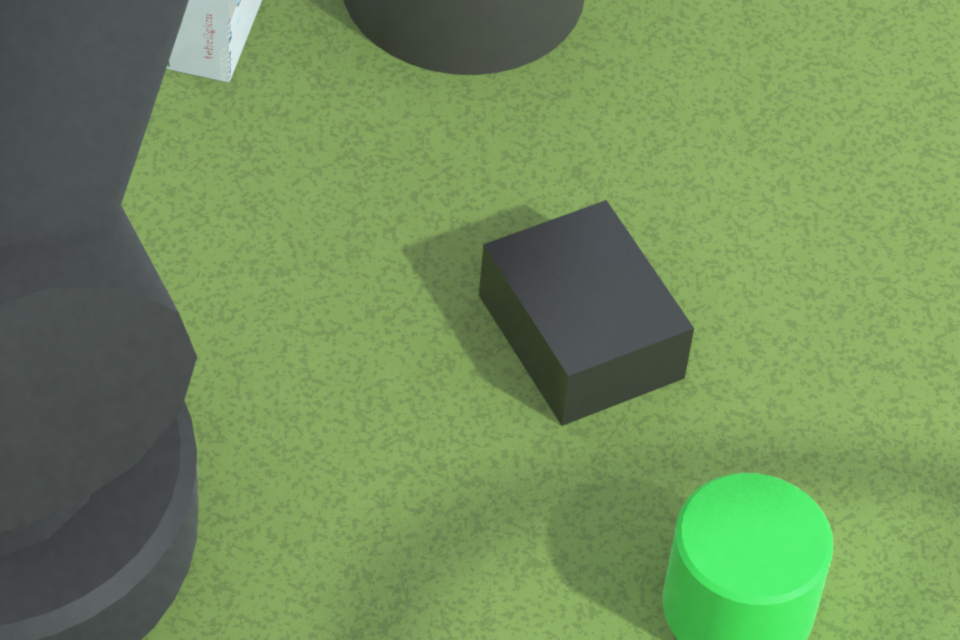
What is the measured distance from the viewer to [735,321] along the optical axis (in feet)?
2.757

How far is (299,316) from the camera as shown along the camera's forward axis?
0.832 meters

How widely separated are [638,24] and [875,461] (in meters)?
0.173

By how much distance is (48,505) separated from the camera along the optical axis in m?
0.703

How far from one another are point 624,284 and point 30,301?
8.76 inches

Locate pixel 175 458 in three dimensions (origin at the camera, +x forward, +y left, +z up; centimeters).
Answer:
(75.8, 7.8, -3.6)

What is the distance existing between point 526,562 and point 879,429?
0.359 ft

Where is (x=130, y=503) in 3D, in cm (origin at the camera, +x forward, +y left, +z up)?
(74.8, 8.9, -4.6)

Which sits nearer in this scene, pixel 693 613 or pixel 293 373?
pixel 693 613

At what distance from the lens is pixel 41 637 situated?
72.7 cm

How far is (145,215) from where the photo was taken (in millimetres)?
852

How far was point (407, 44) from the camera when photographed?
34.95 inches

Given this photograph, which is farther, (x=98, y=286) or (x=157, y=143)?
(x=157, y=143)

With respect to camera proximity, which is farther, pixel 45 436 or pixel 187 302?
pixel 187 302

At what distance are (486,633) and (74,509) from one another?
113 millimetres

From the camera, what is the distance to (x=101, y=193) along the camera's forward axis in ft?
2.142

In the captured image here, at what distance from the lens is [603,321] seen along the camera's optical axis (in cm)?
80.8
